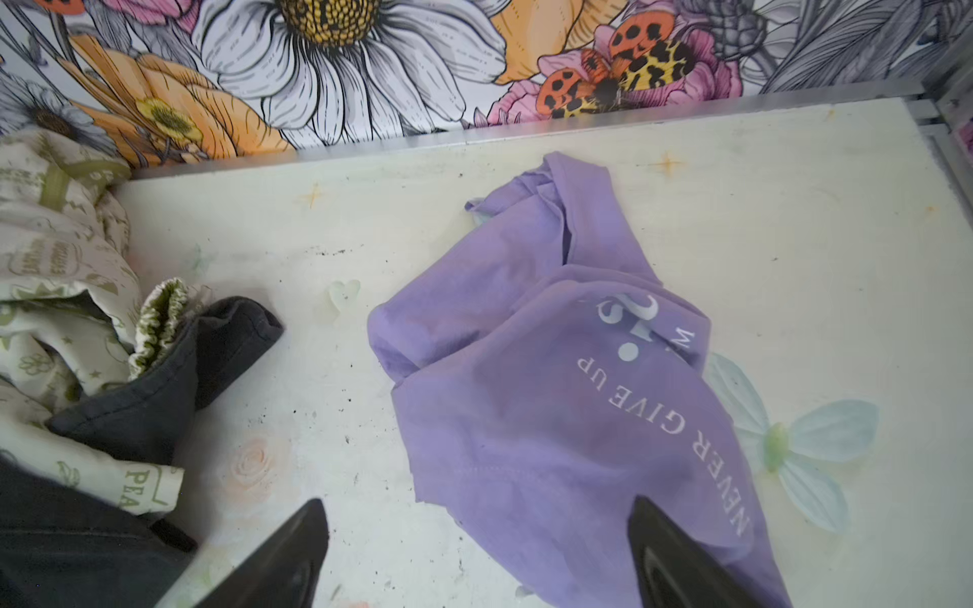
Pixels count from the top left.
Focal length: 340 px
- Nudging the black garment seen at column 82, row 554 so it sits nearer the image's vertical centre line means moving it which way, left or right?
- right
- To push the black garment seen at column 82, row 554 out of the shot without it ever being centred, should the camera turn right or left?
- right
